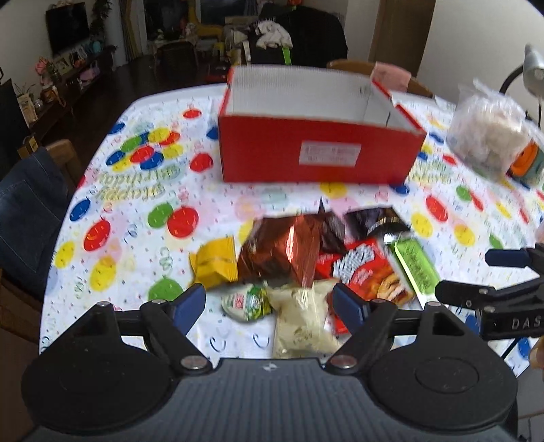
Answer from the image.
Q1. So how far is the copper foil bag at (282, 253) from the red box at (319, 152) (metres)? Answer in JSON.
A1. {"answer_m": 0.160}

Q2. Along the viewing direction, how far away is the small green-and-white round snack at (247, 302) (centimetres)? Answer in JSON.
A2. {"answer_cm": 23.4}

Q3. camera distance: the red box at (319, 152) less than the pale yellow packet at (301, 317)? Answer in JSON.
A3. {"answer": false}

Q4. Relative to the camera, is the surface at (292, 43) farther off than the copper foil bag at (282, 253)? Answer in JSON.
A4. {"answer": true}

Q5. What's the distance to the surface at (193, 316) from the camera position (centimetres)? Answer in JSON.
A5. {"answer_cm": 11.7}

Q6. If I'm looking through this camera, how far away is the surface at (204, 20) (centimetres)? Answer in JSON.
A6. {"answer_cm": 329.8}

